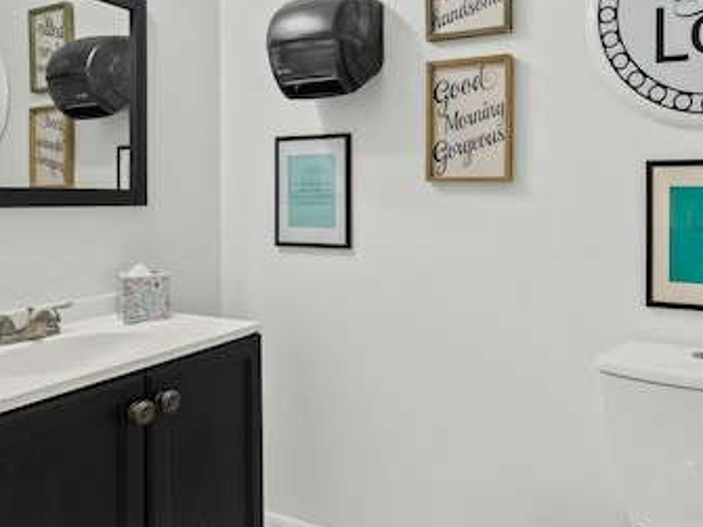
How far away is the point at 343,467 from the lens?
2044 mm

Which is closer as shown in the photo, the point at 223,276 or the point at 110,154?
the point at 110,154

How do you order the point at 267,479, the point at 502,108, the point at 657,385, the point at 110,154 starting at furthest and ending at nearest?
the point at 267,479, the point at 110,154, the point at 502,108, the point at 657,385

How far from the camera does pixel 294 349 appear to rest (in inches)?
83.6

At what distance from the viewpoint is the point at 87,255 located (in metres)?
1.87

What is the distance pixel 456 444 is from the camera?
1.80m

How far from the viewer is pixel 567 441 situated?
63.3 inches

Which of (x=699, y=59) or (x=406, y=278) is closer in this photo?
(x=699, y=59)

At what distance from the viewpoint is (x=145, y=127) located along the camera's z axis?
199 centimetres

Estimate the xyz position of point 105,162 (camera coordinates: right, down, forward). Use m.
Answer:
(-0.72, -0.31, 1.87)

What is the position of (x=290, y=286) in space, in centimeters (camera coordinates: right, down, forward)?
(-20, 7, 212)

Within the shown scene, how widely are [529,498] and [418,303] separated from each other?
0.64 metres

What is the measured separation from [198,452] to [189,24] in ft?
4.66

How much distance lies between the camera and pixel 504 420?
1.71 metres

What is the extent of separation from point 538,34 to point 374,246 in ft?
2.66

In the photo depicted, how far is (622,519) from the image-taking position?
1.54 meters

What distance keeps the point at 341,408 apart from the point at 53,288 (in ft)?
3.04

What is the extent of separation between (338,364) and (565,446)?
771mm

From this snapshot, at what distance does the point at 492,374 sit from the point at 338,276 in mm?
603

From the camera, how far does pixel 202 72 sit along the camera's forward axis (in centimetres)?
217

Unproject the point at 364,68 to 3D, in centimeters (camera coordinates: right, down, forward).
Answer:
(5, -59, 175)

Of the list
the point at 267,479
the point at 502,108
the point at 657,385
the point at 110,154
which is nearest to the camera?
the point at 657,385
